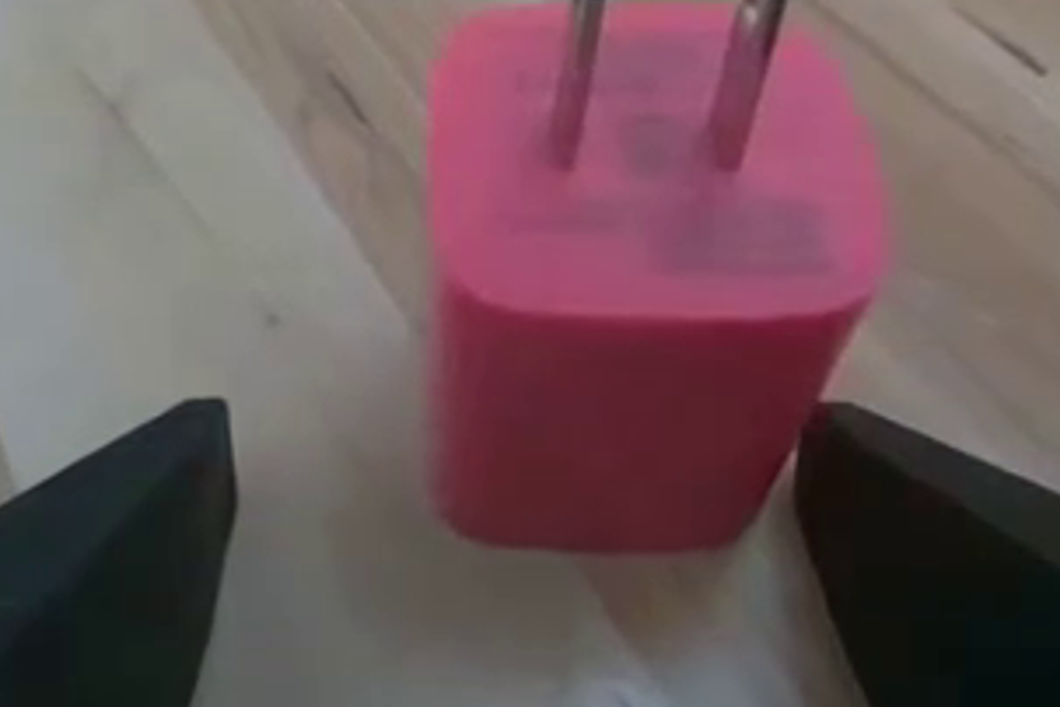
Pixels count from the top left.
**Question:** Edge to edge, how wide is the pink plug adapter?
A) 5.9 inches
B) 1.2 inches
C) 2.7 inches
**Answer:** B

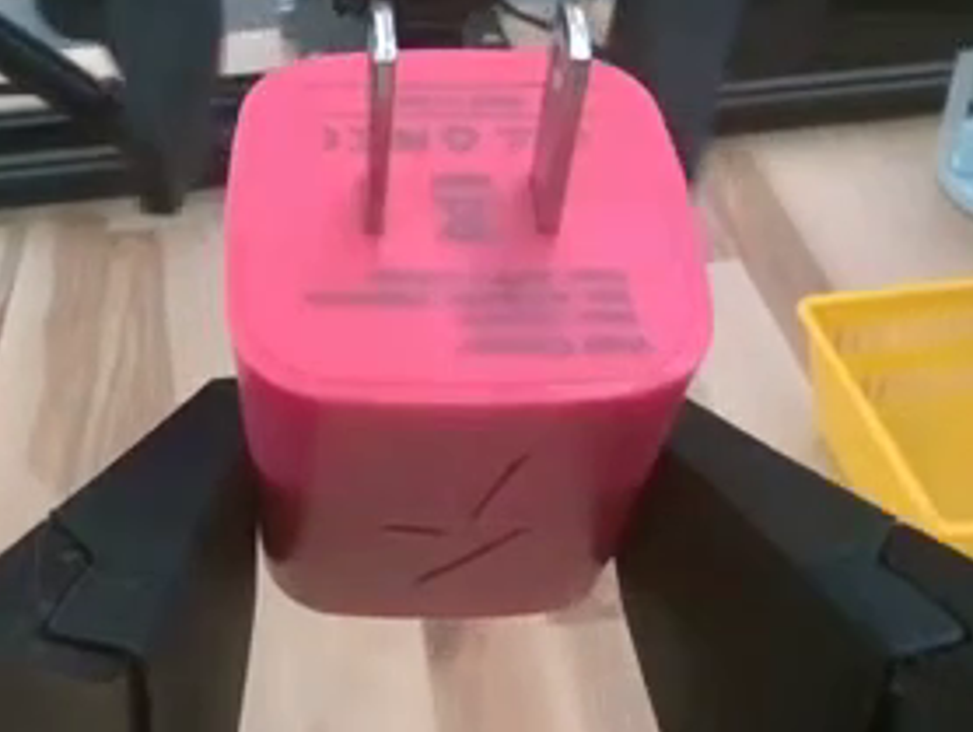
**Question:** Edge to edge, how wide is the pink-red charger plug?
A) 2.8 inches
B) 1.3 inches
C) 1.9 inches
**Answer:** B

